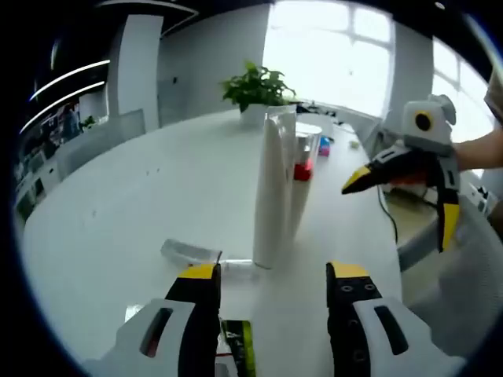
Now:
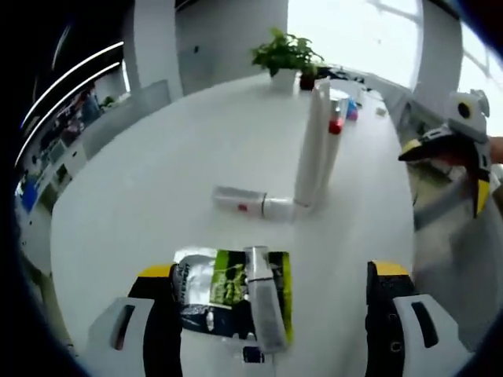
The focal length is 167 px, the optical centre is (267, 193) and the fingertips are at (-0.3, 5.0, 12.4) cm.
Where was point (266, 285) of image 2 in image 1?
[222, 363]
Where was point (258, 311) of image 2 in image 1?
out of view
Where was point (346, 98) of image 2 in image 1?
[318, 133]
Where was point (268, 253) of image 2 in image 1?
[225, 321]
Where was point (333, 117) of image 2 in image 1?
[301, 157]
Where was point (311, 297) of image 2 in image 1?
[280, 366]
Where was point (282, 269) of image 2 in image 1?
[243, 338]
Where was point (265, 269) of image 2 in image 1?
[222, 343]
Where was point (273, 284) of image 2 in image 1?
[231, 360]
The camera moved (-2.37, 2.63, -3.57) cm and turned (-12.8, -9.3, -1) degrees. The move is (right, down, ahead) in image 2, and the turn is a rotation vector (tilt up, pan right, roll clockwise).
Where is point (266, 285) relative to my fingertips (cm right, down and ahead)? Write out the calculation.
In image 1: (222, 363)
Lens distortion: too large to triangulate
Estimated depth ≈ 15.1 cm
Right of the camera ≈ -0.1 cm
Down from the camera ≈ 9.3 cm
Offset = (right, down, depth) - fingertips = (-0.1, 9.3, 15.1) - (-0.3, 5.0, 12.4) = (0.2, 4.3, 2.7) cm
If I closed now, would that point be between the fingertips? no
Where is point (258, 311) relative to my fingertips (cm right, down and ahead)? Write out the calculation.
In image 1: out of view, so can't triangulate
Estimated depth ≈ 13.2 cm
Right of the camera ≈ -0.9 cm
Down from the camera ≈ 11.4 cm
Offset = (right, down, depth) - fingertips = (-0.9, 11.4, 13.2) - (-0.3, 5.0, 12.4) = (-0.6, 6.4, 0.8) cm
If I closed now, would that point be between the fingertips? no
